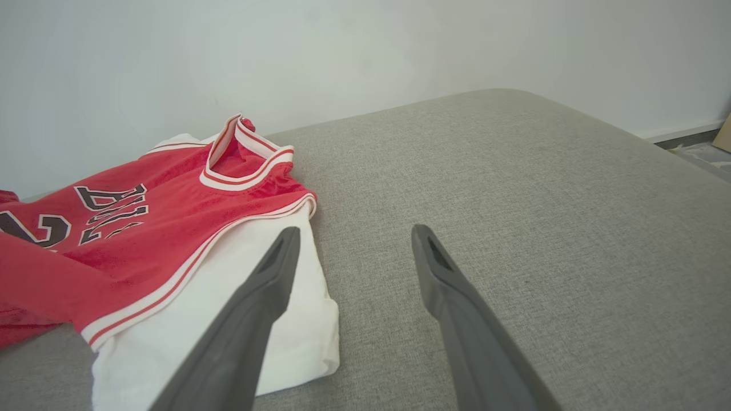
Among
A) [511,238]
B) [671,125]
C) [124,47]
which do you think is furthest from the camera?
[671,125]

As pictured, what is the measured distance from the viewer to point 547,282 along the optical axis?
6.42 inches

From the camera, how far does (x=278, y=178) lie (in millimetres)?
231

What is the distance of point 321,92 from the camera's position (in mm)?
547

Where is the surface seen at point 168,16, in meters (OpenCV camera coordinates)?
(-0.334, -0.350, 0.439)

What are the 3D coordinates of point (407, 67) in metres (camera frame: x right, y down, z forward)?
(0.076, -0.315, 0.545)

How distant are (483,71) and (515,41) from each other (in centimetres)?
7.8

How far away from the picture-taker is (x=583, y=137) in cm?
27.7

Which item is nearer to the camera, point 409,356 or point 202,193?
point 409,356

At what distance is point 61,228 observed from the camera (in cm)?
25.5

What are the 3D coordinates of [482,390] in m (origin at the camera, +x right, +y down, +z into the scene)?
(0.025, 0.036, 0.061)

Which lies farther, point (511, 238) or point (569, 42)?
point (569, 42)

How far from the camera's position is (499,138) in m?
0.29

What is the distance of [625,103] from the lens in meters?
0.65

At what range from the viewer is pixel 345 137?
343mm

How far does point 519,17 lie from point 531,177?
1.592 feet

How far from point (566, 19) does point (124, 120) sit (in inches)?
34.95

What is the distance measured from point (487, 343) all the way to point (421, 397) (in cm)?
8.1

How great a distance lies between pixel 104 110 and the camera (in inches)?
19.60

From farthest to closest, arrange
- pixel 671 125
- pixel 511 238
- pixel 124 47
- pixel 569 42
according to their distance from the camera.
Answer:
1. pixel 671 125
2. pixel 569 42
3. pixel 124 47
4. pixel 511 238

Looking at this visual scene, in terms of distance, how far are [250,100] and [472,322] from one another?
23.37 inches

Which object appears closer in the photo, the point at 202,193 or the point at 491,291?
the point at 491,291

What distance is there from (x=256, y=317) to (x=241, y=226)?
0.14 metres
